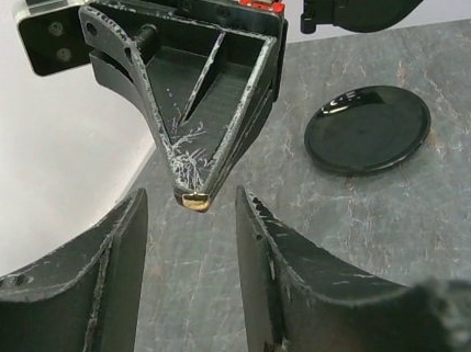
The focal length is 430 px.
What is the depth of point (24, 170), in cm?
60.1
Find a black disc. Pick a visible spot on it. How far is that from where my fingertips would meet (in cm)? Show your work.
Where the fingertips would meet: pixel (191, 198), depth ≈ 14.9 cm
Black disc: pixel (369, 127), depth ≈ 54.0 cm
Ahead = object depth − fingertip depth = 54.0 − 14.9 = 39.1 cm
Right of the fingertips ≈ 21.9 cm
Down from the fingertips ≈ -4.0 cm
Straight-line distance = √(ahead² + right² + down²) = √(39.1² + 21.9² + (-4.0)²) = 45.0 cm
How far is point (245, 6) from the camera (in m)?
0.190
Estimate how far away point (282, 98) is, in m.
0.684
